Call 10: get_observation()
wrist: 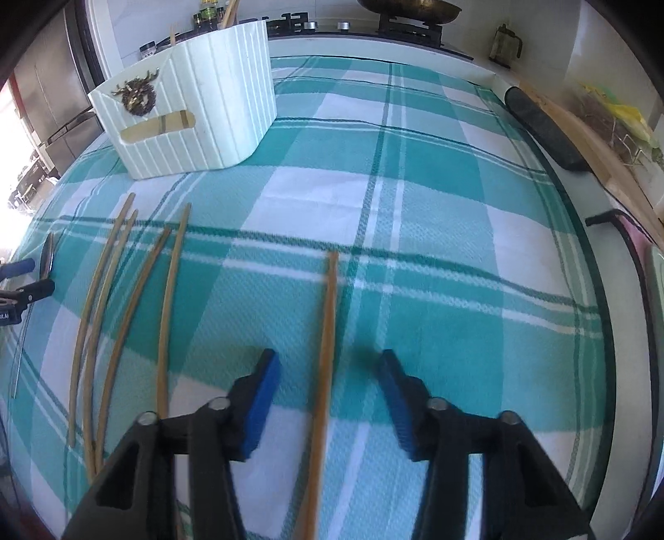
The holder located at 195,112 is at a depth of fourteen centimetres.
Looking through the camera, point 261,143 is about twenty-two centimetres away.
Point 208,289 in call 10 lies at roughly fourteen centimetres from the camera.
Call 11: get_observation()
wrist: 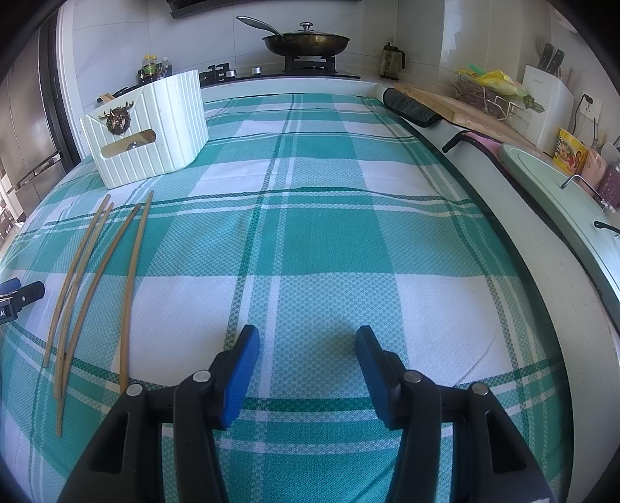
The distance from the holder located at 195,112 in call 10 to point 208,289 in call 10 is fourteen centimetres.
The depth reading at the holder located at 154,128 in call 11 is twenty centimetres.
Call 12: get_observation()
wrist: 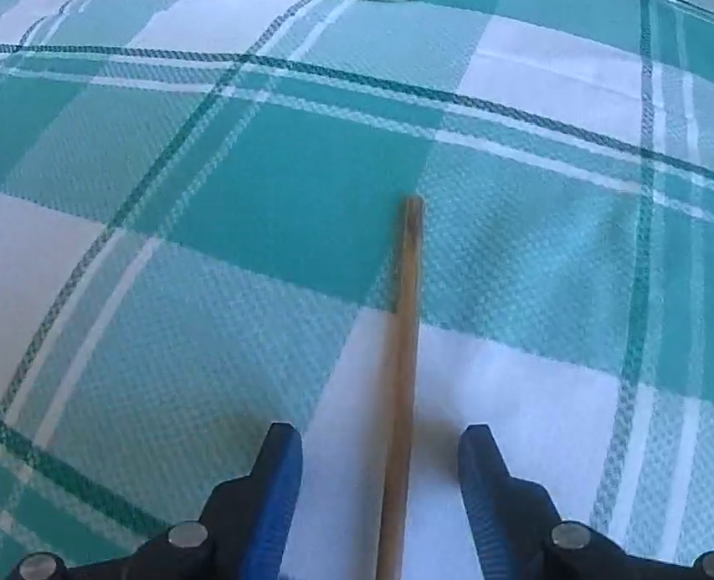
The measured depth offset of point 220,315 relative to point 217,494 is six centimetres.
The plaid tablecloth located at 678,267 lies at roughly fifteen centimetres from the camera.
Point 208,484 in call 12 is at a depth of twelve centimetres.
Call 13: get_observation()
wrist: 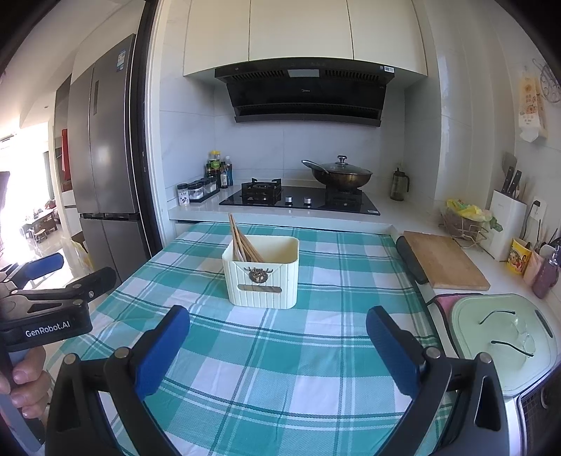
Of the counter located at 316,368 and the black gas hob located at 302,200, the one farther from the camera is the black gas hob.
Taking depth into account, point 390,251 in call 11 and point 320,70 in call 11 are eighty-two centimetres apart.
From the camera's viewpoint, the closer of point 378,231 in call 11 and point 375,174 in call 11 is point 378,231 in call 11.
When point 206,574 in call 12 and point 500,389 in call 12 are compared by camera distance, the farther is point 500,389 in call 12.
